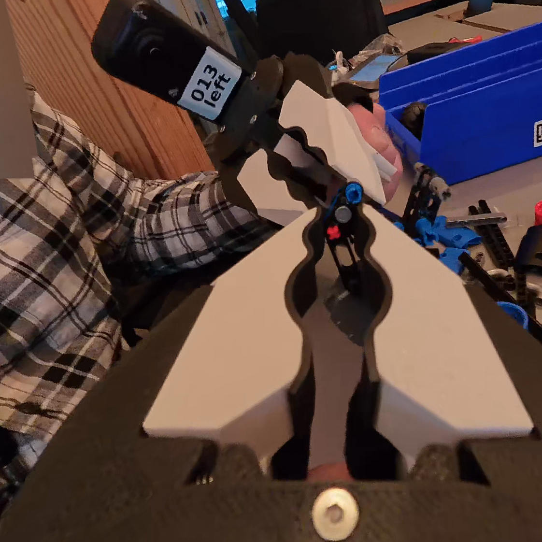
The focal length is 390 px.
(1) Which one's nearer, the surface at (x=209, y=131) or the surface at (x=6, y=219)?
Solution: The surface at (x=6, y=219)
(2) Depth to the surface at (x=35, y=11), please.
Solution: 24.0 inches
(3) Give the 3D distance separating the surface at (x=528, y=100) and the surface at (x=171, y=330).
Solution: 17.0 inches
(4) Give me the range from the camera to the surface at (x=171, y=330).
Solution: 3.4 inches
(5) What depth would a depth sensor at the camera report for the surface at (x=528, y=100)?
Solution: 13.7 inches
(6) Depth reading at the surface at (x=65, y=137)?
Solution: 15.1 inches
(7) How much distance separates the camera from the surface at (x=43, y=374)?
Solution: 12.1 inches
